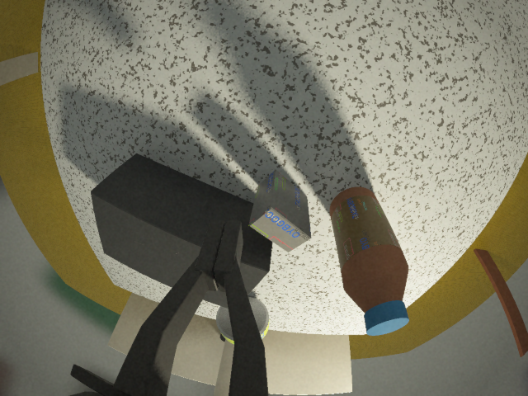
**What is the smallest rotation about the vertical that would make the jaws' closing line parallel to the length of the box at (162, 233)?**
24°

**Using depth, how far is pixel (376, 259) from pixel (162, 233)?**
6.1 inches

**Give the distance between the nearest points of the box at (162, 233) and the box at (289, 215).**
0.5 inches

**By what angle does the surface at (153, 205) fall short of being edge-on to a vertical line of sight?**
0°

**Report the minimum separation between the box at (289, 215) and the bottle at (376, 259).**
1.0 inches

